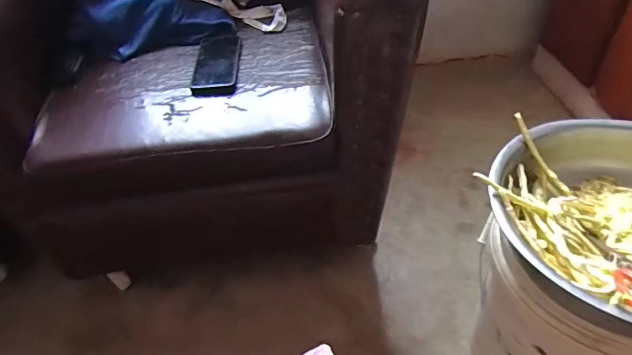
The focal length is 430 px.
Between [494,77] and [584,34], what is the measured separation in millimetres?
348

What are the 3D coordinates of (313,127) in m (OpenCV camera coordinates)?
(-0.005, -0.080, 0.672)

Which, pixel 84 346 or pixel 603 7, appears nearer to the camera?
pixel 84 346

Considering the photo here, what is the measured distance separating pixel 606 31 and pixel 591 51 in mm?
67

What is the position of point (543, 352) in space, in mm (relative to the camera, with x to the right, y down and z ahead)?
(313, 241, 602)

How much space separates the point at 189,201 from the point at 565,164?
73.3 centimetres

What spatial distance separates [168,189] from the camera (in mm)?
905

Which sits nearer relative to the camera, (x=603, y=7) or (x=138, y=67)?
(x=138, y=67)

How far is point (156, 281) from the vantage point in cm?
96.4

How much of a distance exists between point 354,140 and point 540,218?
281 mm

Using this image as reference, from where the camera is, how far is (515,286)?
0.587 metres

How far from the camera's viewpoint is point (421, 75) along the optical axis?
146.6 centimetres

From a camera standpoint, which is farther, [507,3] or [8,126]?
[507,3]

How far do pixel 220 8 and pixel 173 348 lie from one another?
2.355 ft

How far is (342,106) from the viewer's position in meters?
0.639

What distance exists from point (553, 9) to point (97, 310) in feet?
4.680

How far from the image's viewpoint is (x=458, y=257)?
0.977 m

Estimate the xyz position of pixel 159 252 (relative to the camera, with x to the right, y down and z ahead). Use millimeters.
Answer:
(-353, 169, 958)

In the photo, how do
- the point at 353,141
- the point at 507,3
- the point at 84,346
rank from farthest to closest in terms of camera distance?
the point at 507,3 → the point at 84,346 → the point at 353,141

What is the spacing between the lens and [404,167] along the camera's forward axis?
116.0 centimetres

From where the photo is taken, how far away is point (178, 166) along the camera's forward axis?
881mm

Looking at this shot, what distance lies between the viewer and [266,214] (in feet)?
3.226

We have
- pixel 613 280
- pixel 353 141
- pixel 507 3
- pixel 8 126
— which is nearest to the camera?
pixel 613 280
